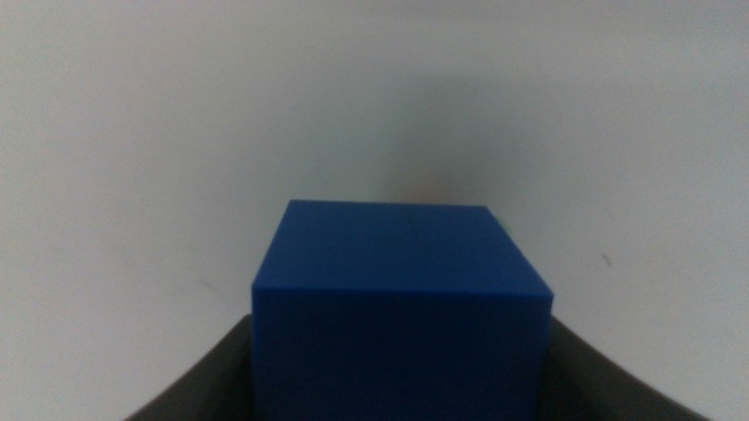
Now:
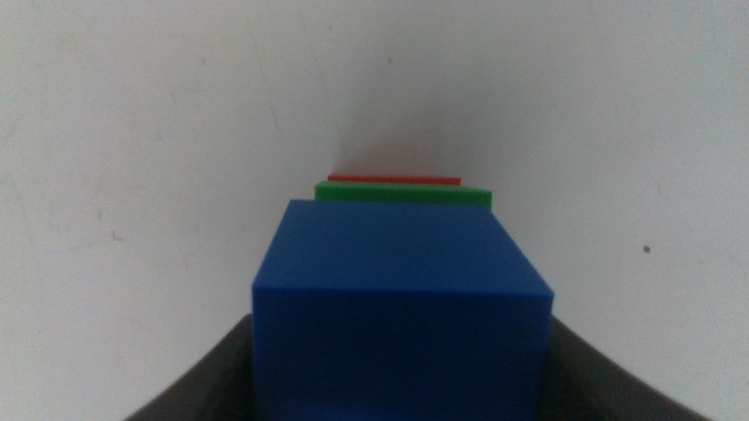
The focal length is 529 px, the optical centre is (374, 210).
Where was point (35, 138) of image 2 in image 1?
[146, 216]
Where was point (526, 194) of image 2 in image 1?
[518, 226]
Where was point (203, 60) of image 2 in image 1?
[271, 147]
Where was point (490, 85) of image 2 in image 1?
[483, 149]
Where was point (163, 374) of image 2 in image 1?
hidden
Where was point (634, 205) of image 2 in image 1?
[598, 227]
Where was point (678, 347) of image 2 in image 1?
[646, 334]
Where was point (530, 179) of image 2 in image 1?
[520, 215]
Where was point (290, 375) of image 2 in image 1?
moved
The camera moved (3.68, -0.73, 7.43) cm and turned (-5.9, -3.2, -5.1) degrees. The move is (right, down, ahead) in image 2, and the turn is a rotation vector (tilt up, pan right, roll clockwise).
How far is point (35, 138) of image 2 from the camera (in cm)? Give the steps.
Same point in image 1: (146, 216)
Lens distortion: small
Corrected for the turn = (146, 216) rotated by (5.9, 3.2, 5.1) degrees = (182, 143)
Parallax in x = 182 - 35 = 147 px
Pixels from centre = 182 - 374 = -192 px
Depth = (focal length × move right - pixels from centre × move ahead) / parallax = (529 × 3.68 - (-192) × 7.43) / 147 = (1946.72 - (-1426.56)) / 147 = 3373.28 / 147 = 22.9 cm
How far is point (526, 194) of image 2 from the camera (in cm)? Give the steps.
Same point in image 1: (518, 226)
Lens distortion: small
Corrected for the turn = (518, 226) rotated by (5.9, 3.2, 5.1) degrees = (551, 186)
Parallax in x = 551 - 526 = 25 px
Pixels from centre = 551 - 374 = 177 px
Depth = (focal length × move right - pixels from centre × move ahead) / parallax = (529 × 3.68 - 177 × 7.43) / 25 = (1946.72 - 1315.11) / 25 = 631.61 / 25 = 25.3 cm
